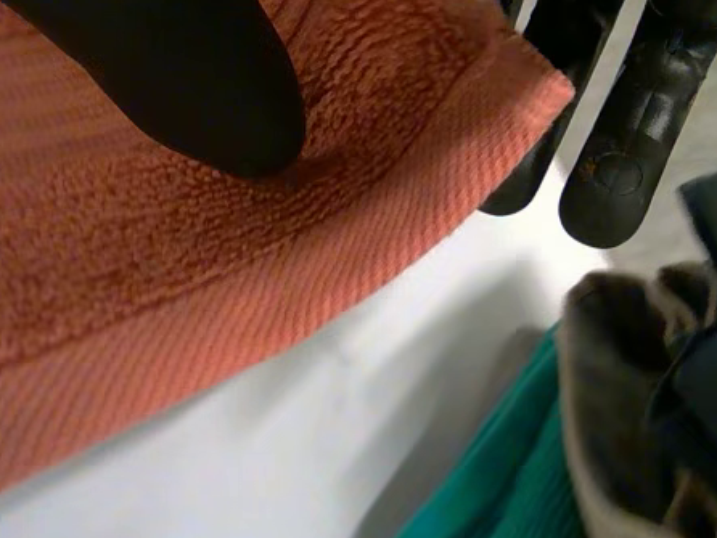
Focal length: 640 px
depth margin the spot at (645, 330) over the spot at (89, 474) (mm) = 73
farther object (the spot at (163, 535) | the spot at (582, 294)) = spot at (582, 294)
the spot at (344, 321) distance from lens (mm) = 248
